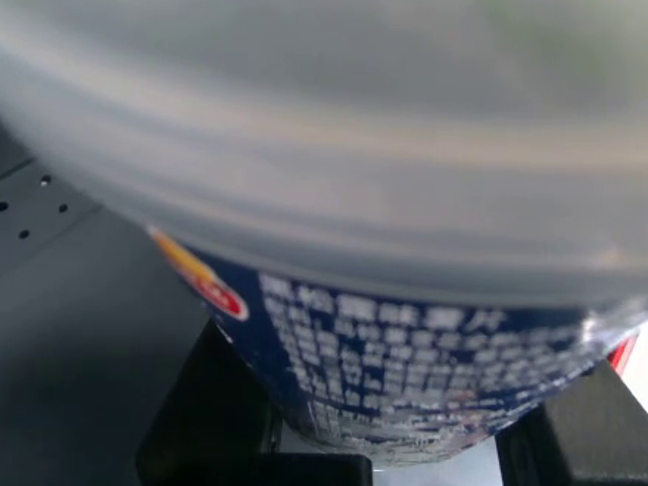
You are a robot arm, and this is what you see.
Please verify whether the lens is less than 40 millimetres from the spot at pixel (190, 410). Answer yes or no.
no

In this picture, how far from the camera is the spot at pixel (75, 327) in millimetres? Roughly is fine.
265 millimetres

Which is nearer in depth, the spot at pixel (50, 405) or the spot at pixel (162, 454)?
the spot at pixel (162, 454)

